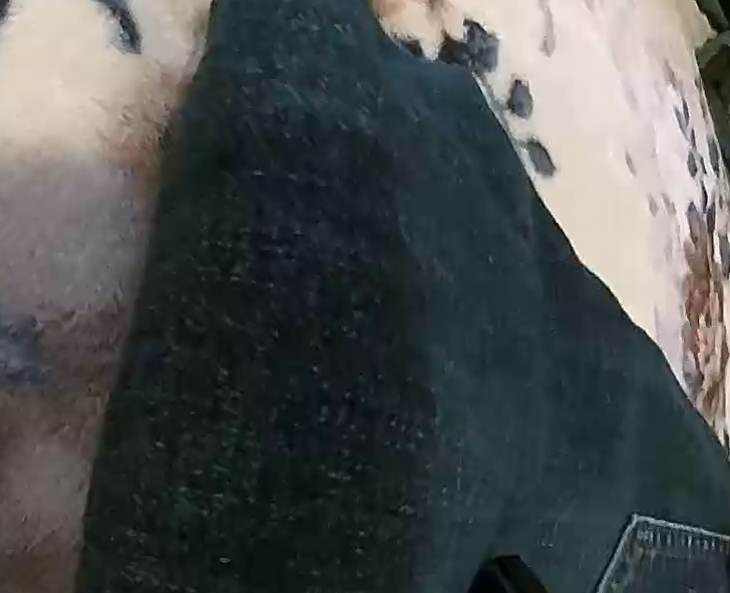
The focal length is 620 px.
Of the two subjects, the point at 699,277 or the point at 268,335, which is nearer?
the point at 268,335

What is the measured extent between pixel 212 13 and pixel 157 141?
1.10 inches

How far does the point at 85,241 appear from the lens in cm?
8.7

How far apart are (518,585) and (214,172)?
0.091 metres

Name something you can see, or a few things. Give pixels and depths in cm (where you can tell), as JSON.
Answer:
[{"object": "pants", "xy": [324, 404], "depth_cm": 8.6}, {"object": "back pocket", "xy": [675, 585]}]

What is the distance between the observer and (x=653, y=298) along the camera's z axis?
261 mm

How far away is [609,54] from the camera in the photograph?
10.38 inches

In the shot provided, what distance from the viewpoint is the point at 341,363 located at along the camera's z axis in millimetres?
88

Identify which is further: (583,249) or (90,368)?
(583,249)

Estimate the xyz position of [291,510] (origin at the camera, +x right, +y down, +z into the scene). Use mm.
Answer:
(-10, 30, 81)

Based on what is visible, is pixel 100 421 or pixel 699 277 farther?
pixel 699 277

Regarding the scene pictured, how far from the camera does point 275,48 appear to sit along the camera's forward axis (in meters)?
0.095

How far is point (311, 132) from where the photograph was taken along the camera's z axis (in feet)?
0.301

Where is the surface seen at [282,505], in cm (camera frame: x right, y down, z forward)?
(-1.1, 2.9, 8.1)

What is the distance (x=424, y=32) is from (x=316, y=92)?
0.239ft

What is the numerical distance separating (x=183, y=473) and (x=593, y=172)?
196 mm

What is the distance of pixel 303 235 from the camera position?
0.289 feet

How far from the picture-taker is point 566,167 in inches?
7.95
